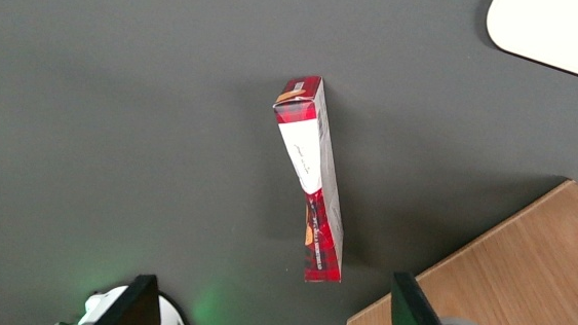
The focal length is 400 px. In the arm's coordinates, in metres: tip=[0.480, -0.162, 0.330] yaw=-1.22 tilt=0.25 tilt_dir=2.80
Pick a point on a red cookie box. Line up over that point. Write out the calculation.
Red cookie box: at (313, 176)
Where the gripper would land: (334, 96)
Gap right in the picture ≈ -0.012 m
Gap up in the picture ≈ -0.055 m
Picture right, in the arm's axes = (cos(yaw), sin(yaw)) = (cos(-1.22), sin(-1.22)) = (0.344, -0.939)
Picture up, in the arm's axes = (-sin(yaw), cos(yaw)) = (0.939, 0.344)
Move = gap right × picture right + gap up × picture up = -0.012 × (0.344, -0.939) + (-0.055) × (0.939, 0.344) = (-0.056, -0.008) m
New position = tip + move = (0.480, -0.162) + (-0.056, -0.008) = (0.424, -0.170) m
Length of the move = √((-0.056)² + (-0.008)²) = 0.057 m
Already lined up (within 0.02 m)? 0.057 ≥ 0.02, so no
